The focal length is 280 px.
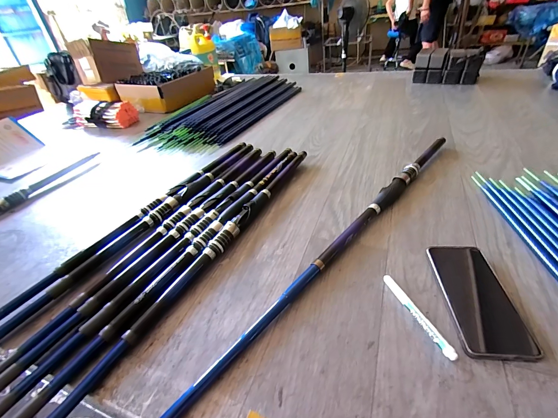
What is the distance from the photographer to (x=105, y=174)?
30.47 inches

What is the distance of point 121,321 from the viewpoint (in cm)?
37.8

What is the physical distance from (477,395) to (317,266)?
0.219 meters

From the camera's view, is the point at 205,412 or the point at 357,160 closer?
the point at 205,412

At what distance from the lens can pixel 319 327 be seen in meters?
0.354

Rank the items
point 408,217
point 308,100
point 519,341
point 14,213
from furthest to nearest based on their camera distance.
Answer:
point 308,100
point 14,213
point 408,217
point 519,341

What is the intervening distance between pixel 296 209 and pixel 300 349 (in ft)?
0.886

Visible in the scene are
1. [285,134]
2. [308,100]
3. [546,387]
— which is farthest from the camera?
[308,100]

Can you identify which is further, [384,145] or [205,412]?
[384,145]

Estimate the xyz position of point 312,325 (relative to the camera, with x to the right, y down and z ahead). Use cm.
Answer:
(4.2, 14.7, 35.7)

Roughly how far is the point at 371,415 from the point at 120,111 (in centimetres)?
116.4

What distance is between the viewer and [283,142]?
0.809 meters

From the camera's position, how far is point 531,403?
0.274m

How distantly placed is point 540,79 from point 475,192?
0.887 m

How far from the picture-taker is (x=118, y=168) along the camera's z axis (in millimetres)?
801

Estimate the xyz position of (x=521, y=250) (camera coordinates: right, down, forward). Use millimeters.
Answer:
(363, 62, 422)

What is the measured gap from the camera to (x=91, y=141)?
3.283 ft

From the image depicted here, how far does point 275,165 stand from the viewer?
2.107 feet

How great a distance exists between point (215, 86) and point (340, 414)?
134.9 cm

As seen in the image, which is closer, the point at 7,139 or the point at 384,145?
the point at 384,145

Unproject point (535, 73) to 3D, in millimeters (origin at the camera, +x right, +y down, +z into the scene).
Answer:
(982, -518, 1081)

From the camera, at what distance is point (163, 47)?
134.8 centimetres

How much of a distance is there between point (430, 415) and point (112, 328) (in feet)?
1.244
